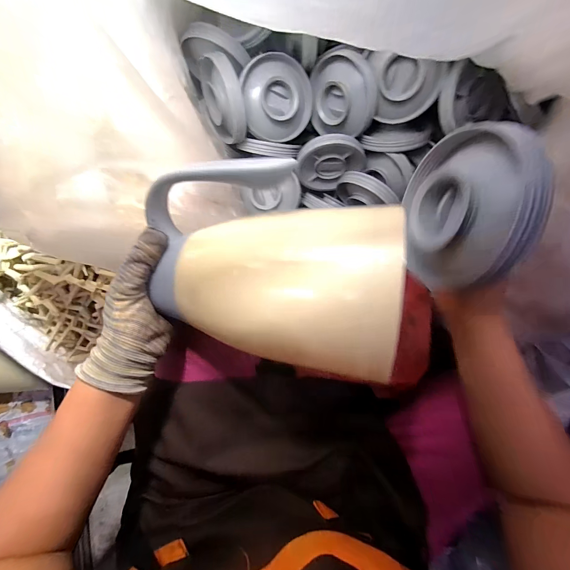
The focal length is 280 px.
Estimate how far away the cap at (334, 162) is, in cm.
55.3
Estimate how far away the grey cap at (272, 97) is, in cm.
51.3
